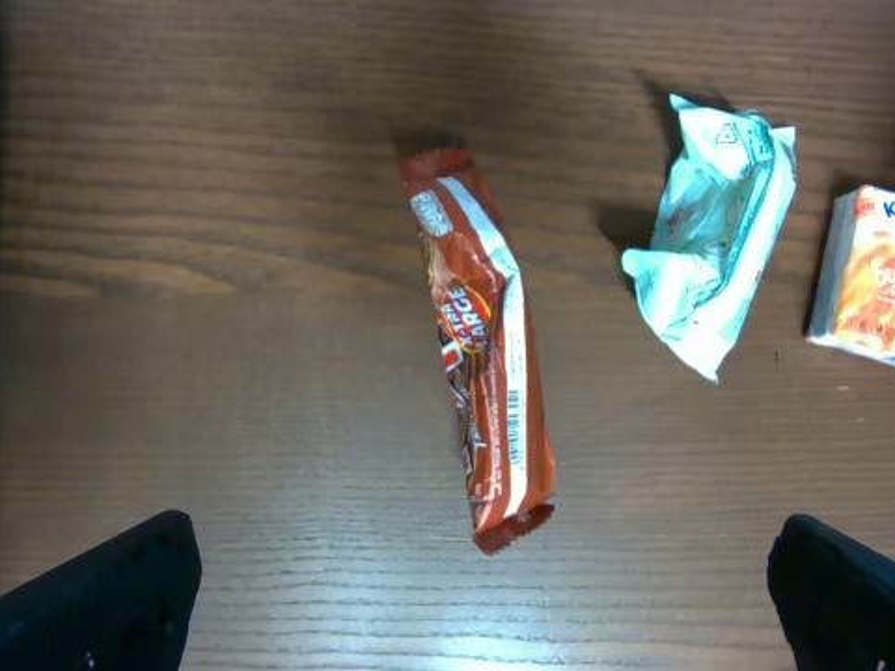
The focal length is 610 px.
- real length of the brown snack bar at pixel (472, 273)? A rough figure will do.
- 17 cm
- how far between the teal packet at pixel (729, 185) and the small orange packet at pixel (888, 273)
A rough figure will do.
- 9 cm
